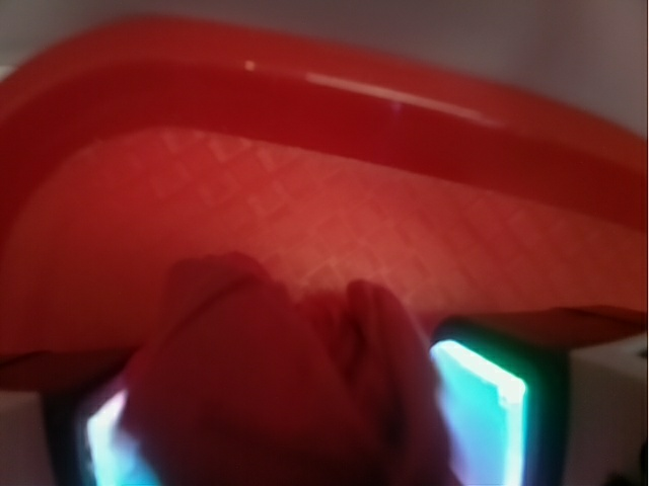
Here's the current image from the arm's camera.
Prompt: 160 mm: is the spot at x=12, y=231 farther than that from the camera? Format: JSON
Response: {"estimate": false}

